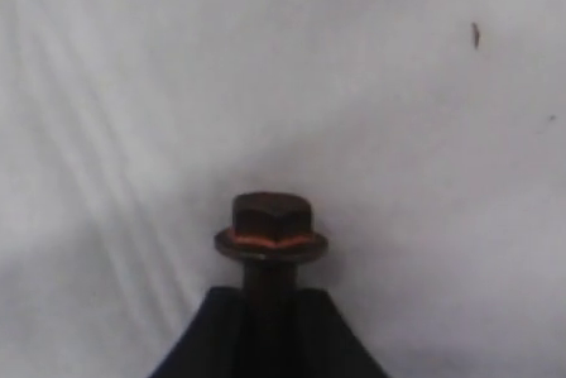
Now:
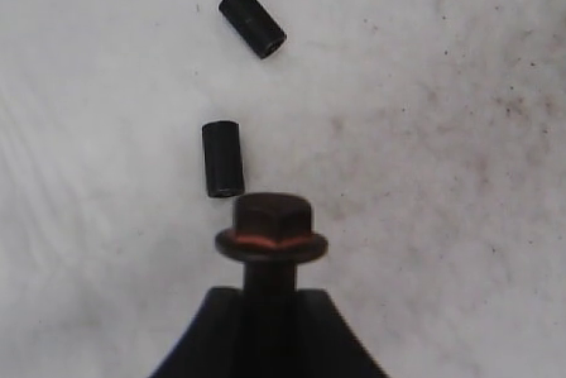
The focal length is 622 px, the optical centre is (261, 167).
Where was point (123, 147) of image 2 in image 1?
out of view
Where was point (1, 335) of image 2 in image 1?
out of view
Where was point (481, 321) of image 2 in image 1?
out of view
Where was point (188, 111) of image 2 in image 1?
out of view
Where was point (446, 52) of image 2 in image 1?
out of view
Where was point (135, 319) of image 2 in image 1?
out of view
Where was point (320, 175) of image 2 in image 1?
out of view
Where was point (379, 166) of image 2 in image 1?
out of view
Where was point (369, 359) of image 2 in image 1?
on the gripper
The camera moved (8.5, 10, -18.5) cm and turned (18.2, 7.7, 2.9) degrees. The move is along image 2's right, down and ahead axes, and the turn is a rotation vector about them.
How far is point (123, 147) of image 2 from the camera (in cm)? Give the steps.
Same point in image 1: out of view, so can't triangulate
Depth ≈ 29.5 cm
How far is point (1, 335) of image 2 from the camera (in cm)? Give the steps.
Same point in image 1: out of view, so can't triangulate
Depth ≈ 26.6 cm
